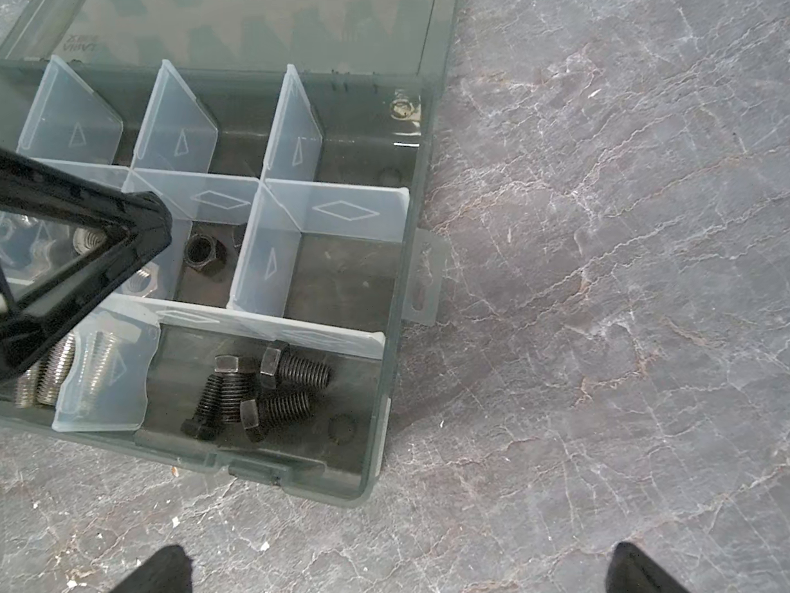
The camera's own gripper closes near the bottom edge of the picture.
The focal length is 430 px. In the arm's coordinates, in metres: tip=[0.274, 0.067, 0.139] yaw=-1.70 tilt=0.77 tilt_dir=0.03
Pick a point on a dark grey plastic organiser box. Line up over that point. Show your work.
Dark grey plastic organiser box: pixel (223, 132)
Spot straight below the gripper: (435, 515)
Gap right in the image: about -0.131 m
Gap up in the image: about 0.220 m
Image right, in the arm's axes = (cos(yaw), sin(yaw)) = (cos(-1.70), sin(-1.70)) = (-0.129, -0.992)
Image up, in the arm's axes = (-sin(yaw), cos(yaw)) = (0.992, -0.129)
Move = gap right * image right + gap up * image up = -0.131 * (-0.129, -0.992) + 0.220 * (0.992, -0.129) = (0.235, 0.102) m
New position = tip + move = (0.274, 0.067) + (0.235, 0.102) = (0.509, 0.169) m
Distance to move = sqrt(0.235^2 + 0.102^2) = 0.256 m
Lined up to begin with (within 0.02 m)? 0.256 >= 0.02, so no
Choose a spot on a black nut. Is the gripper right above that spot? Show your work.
Black nut: pixel (206, 250)
Spot straight below the gripper: (435, 515)
Gap right in the image: about -0.136 m
Gap up in the image: about 0.142 m
Image right, in the arm's axes = (cos(yaw), sin(yaw)) = (cos(-1.70), sin(-1.70)) = (-0.129, -0.992)
Image up, in the arm's axes = (-sin(yaw), cos(yaw)) = (0.992, -0.129)
Move = gap right * image right + gap up * image up = -0.136 * (-0.129, -0.992) + 0.142 * (0.992, -0.129) = (0.158, 0.117) m
New position = tip + move = (0.274, 0.067) + (0.158, 0.117) = (0.432, 0.184) m
Distance to move = sqrt(0.158^2 + 0.117^2) = 0.197 m
Lined up (within 0.02 m)? 0.197 >= 0.02, so no
